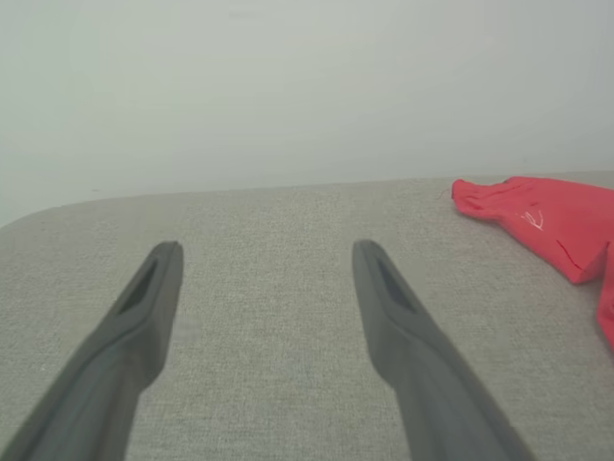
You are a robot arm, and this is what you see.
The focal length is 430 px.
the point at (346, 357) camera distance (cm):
25
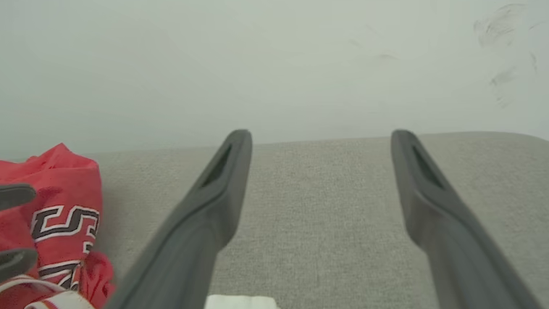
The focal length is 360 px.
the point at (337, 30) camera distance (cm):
55
